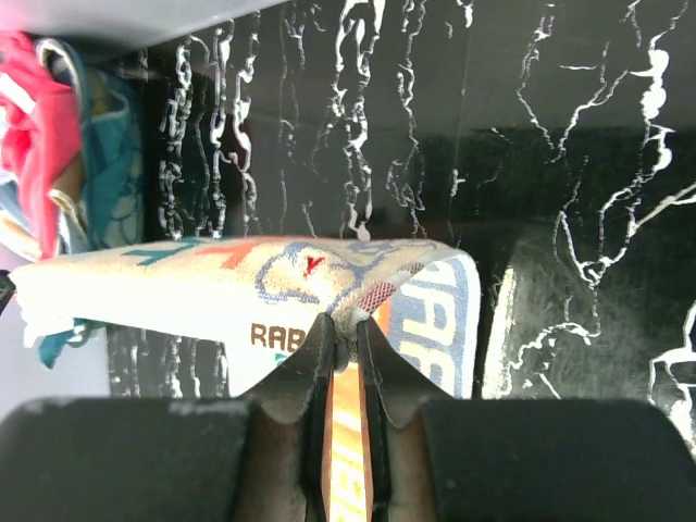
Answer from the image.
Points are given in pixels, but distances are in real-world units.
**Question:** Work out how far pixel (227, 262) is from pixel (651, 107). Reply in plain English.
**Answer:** Roughly 201 millimetres in a straight line.

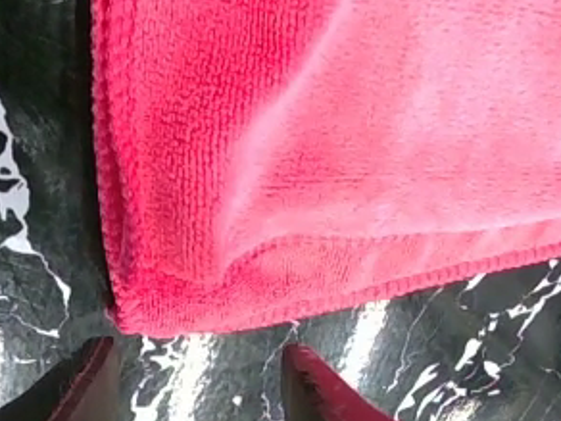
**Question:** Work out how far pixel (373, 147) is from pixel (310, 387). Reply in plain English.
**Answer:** Roughly 84 millimetres in a straight line.

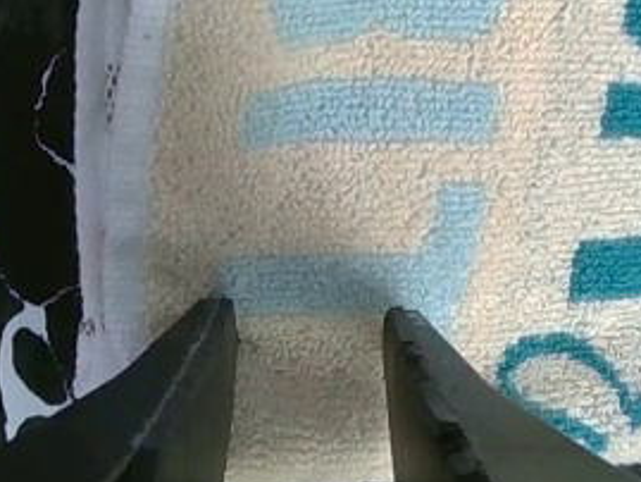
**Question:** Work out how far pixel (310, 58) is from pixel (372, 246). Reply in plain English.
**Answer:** Roughly 31 millimetres in a straight line.

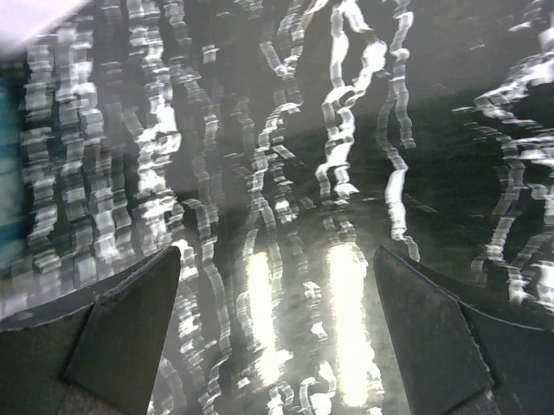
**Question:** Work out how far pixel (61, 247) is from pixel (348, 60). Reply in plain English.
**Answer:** Roughly 482 millimetres in a straight line.

